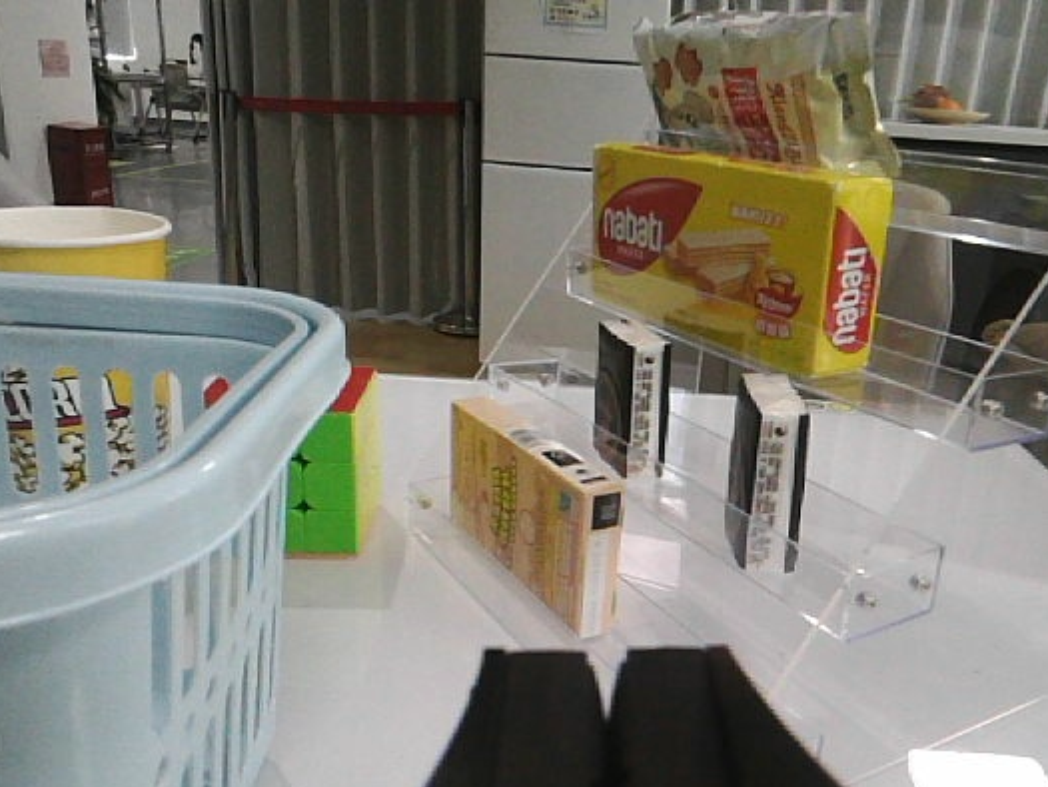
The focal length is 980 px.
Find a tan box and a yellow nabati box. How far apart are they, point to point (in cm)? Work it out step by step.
Tan box: pixel (543, 508), depth: about 50.6 cm
Yellow nabati box: pixel (743, 254), depth: about 48.3 cm
Difference in the image plane: about 16.0 cm
Depth difference = 50.6 - 48.3 = 2.3 cm
Total distance = sqrt(difference in the image plane^2 + depth difference^2) = sqrt(16.0^2 + 2.3^2) = 16.2 cm
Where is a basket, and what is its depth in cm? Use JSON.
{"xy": [122, 518], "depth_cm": 19.9}
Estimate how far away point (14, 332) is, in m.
0.375
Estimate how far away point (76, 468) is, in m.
0.394
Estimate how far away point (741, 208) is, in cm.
47.9
